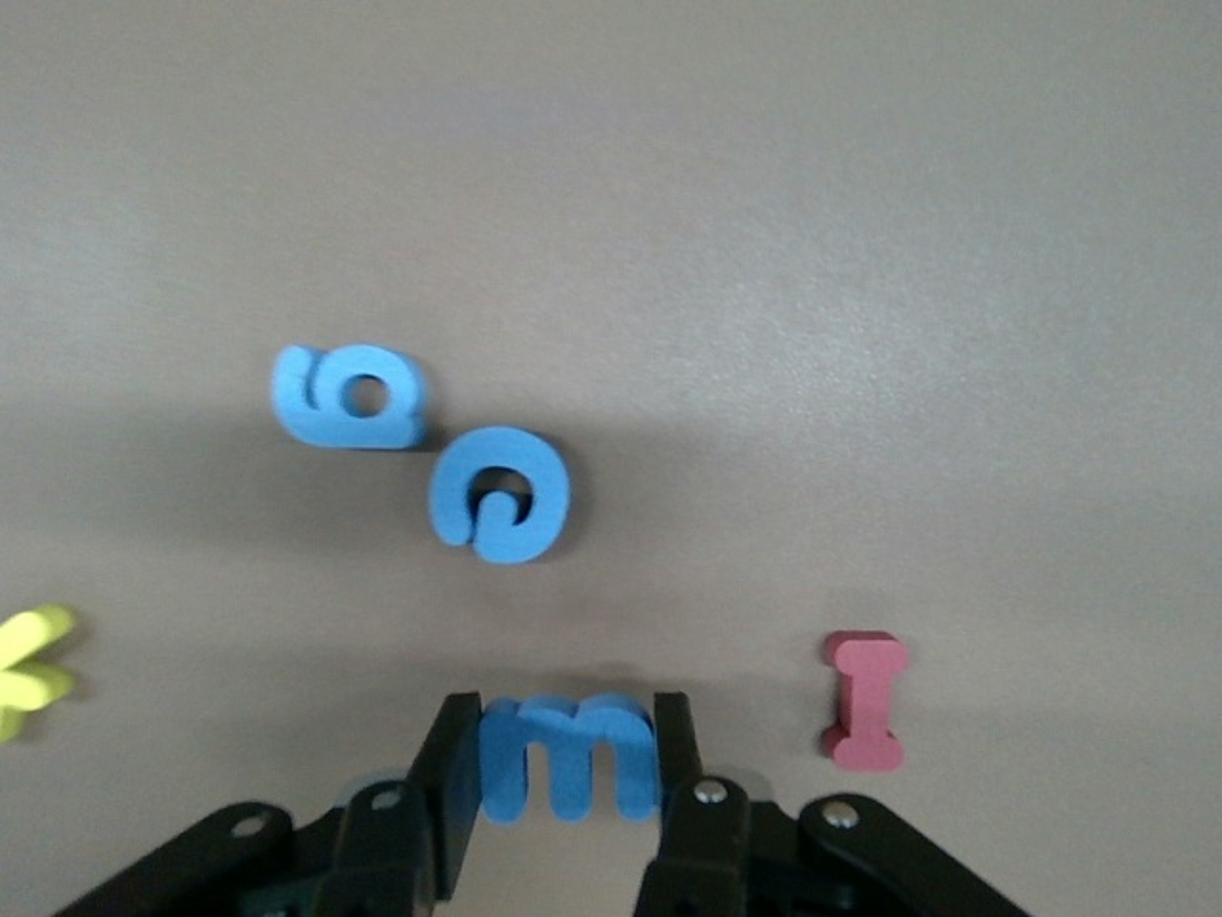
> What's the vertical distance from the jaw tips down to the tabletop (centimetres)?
1.6 cm
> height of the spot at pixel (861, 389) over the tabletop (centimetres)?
0.0 cm
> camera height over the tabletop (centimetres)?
17.5 cm
